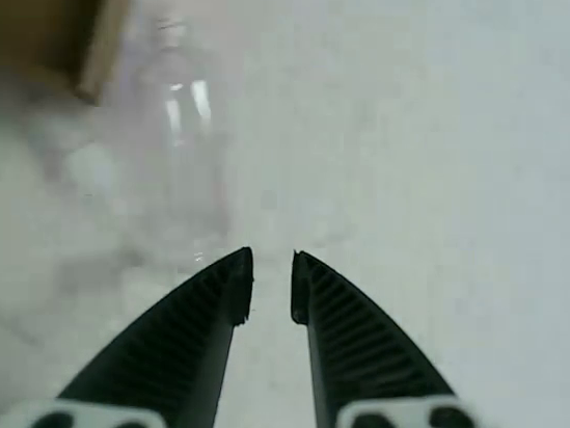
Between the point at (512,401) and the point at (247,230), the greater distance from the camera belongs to the point at (512,401).
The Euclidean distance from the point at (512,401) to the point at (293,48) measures 275 millimeters.
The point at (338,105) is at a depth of 276 millimeters.
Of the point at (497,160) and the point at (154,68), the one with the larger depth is the point at (497,160).
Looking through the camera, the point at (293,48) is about 267 millimeters away.
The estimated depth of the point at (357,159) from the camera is 280 millimeters.
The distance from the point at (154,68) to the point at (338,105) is 105 millimeters.
